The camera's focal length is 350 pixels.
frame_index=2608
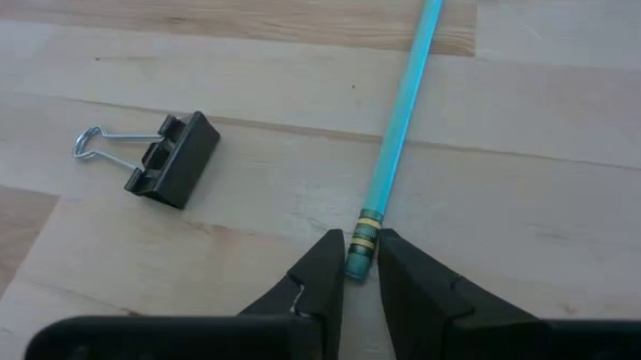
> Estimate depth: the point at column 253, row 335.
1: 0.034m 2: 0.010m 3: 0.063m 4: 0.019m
1
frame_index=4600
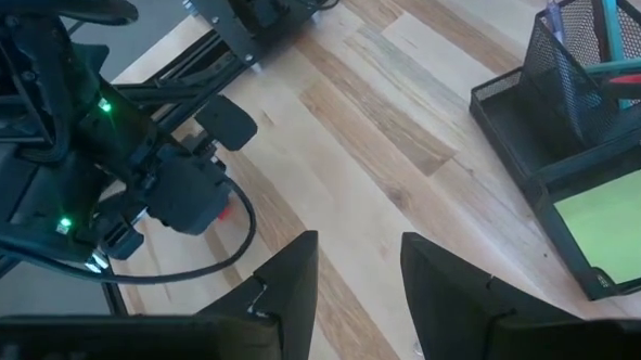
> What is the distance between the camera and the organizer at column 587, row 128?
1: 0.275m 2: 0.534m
1
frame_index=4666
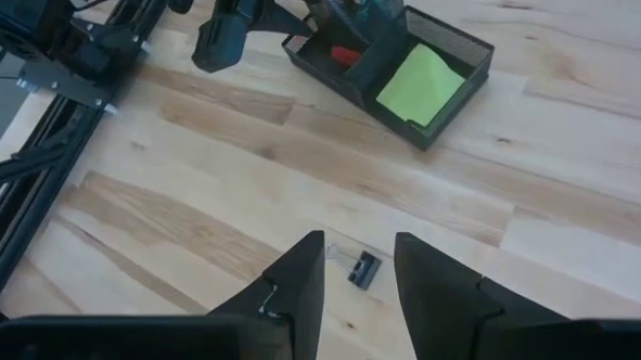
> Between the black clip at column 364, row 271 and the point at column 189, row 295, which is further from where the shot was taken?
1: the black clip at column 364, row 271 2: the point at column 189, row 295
2
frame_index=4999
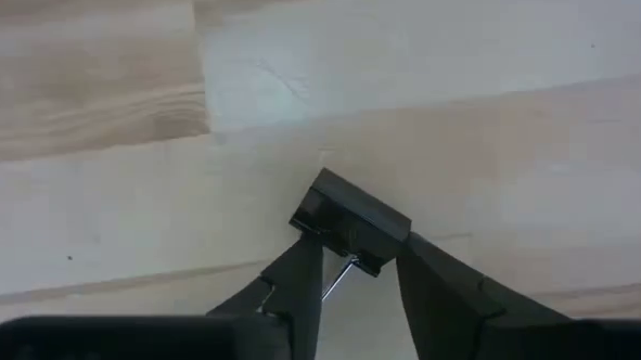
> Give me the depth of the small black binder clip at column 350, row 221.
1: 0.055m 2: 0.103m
2
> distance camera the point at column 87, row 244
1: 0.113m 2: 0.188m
1
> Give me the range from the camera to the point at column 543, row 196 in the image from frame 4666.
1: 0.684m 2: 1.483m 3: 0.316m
3
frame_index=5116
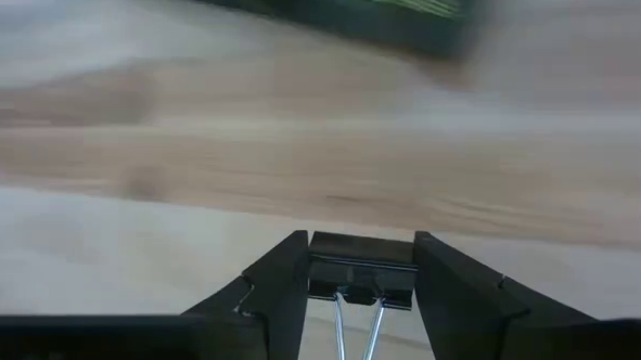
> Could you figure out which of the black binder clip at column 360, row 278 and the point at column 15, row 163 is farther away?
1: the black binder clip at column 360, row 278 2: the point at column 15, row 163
2
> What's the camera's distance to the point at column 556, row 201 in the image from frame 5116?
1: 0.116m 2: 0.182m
1
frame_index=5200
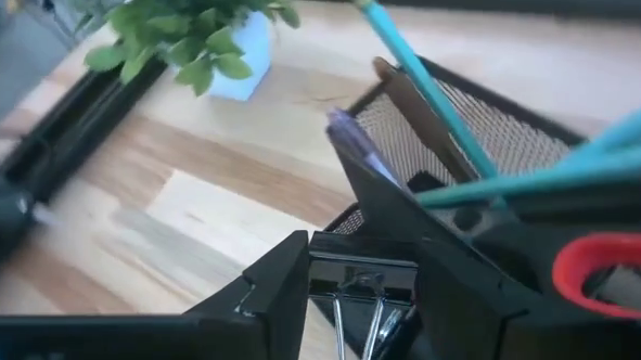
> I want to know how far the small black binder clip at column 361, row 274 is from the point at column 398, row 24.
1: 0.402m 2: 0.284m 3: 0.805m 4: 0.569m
2
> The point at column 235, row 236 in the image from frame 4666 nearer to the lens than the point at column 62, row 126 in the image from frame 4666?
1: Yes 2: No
1
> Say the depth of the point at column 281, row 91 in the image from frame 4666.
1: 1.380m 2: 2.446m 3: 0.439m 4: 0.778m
3
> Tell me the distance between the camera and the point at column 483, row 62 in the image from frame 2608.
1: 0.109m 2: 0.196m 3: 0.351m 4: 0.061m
1
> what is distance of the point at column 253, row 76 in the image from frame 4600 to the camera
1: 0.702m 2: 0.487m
2
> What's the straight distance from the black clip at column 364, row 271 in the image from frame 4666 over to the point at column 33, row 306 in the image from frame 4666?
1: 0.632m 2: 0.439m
2
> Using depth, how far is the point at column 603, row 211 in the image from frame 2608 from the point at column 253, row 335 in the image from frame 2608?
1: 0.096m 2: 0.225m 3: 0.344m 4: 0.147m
1
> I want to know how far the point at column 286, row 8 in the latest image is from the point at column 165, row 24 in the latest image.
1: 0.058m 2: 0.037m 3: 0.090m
3
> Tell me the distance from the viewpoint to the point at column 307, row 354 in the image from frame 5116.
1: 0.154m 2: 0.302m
1
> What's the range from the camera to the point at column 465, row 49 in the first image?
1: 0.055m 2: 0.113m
2
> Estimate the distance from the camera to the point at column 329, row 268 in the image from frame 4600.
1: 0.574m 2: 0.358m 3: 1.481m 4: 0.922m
2
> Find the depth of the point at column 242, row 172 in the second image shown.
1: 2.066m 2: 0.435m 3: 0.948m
2
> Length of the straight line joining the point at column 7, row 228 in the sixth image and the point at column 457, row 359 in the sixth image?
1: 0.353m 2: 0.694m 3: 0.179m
1
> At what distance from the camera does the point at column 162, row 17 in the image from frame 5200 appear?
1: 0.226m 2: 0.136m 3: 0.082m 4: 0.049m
1
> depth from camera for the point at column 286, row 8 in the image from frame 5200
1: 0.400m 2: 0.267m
2
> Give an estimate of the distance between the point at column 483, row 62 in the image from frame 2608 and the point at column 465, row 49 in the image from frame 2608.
0.007m
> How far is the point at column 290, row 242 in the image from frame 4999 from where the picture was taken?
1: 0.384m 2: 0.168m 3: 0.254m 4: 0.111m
4
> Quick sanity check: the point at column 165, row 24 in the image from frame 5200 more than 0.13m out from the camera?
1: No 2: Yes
2
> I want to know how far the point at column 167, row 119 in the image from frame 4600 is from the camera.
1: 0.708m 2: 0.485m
2
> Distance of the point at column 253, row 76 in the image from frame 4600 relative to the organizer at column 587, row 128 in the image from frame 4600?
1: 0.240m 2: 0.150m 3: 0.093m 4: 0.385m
4
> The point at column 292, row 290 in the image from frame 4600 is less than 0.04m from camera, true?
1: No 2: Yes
1
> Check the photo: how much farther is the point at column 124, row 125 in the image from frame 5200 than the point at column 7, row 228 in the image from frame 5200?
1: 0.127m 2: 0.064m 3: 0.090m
2
